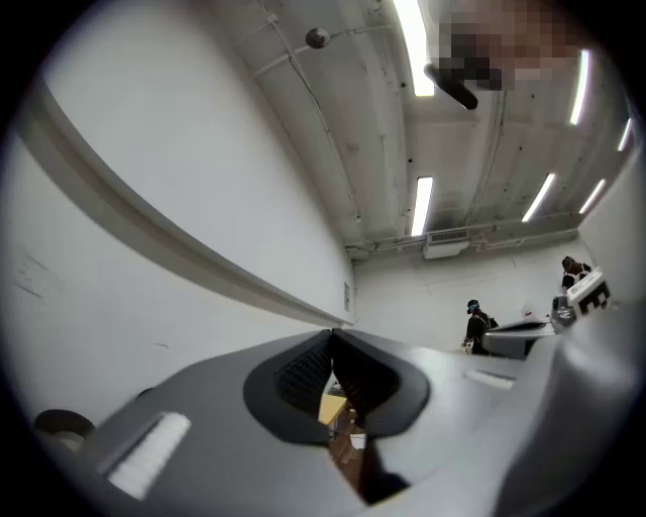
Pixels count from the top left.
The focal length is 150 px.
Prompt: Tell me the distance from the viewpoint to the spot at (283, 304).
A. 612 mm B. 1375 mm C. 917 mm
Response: B

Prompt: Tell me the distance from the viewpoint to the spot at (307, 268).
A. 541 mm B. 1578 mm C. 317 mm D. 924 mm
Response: B

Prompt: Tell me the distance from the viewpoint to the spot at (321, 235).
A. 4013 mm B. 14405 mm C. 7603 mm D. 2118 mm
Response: D

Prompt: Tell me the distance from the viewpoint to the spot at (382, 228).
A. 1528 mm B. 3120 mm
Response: B

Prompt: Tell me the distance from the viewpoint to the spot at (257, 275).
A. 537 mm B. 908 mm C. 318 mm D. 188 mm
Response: B

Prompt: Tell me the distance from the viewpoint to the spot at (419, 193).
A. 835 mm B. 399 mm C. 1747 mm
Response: C

